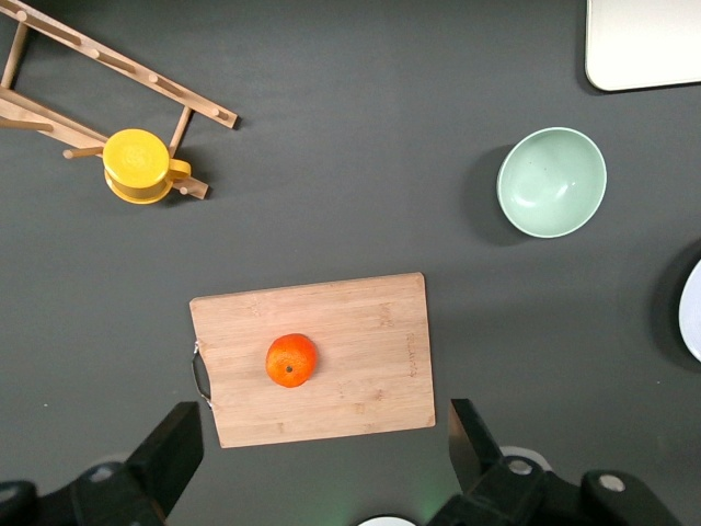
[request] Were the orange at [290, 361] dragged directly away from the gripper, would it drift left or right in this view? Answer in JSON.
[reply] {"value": "left"}
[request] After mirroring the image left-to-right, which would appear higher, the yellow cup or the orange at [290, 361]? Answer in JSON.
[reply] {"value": "the yellow cup"}
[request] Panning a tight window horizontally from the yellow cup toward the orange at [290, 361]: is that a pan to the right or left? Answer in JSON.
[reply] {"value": "right"}
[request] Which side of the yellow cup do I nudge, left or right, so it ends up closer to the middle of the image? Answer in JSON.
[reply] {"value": "left"}
